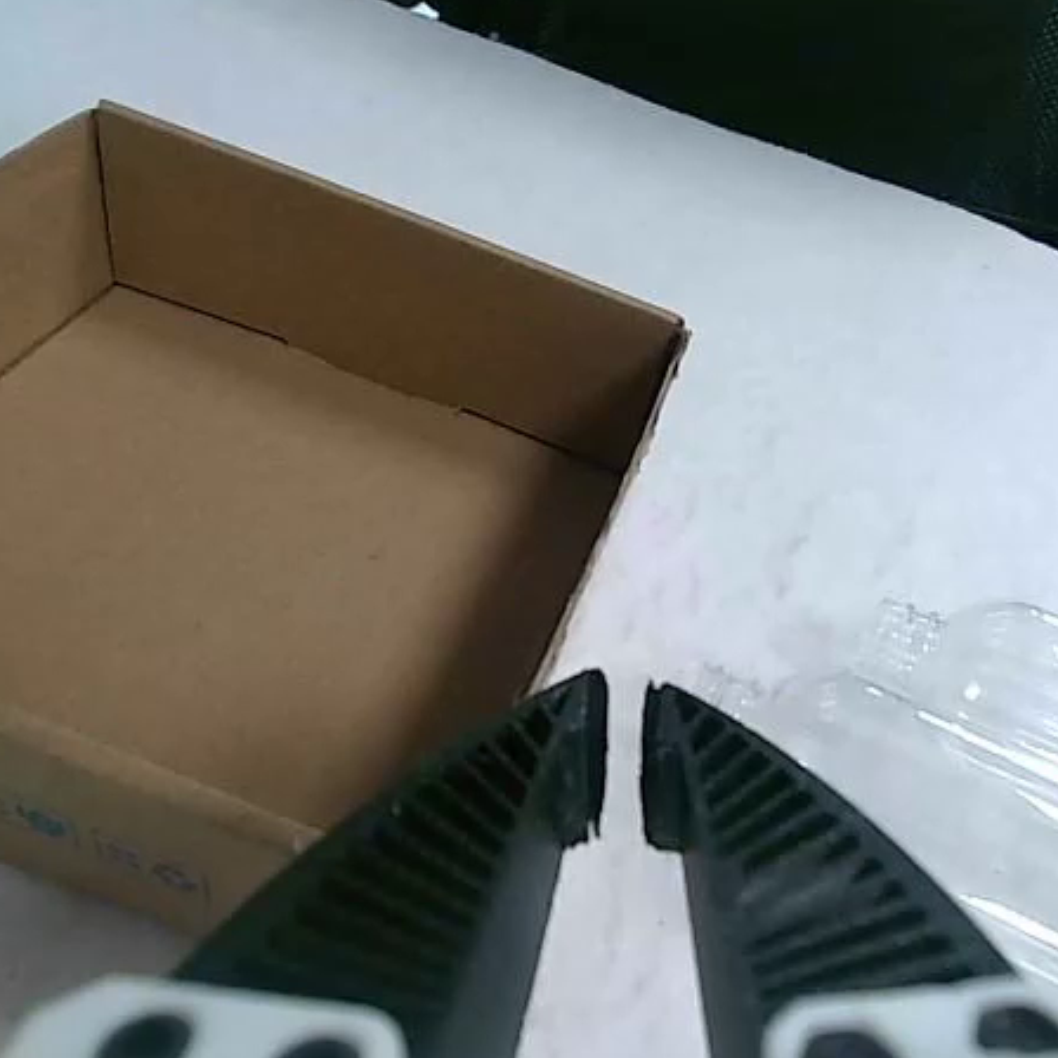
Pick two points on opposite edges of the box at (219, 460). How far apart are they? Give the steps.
Actual size ≈ 17.2 cm
Endpoints: (62, 880), (325, 182)
Size in pixels = sqrt((325 - 62)^2 + (880 - 182)^2) = 746 px
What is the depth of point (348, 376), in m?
0.309
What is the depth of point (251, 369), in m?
0.302
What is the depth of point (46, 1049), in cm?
7.1
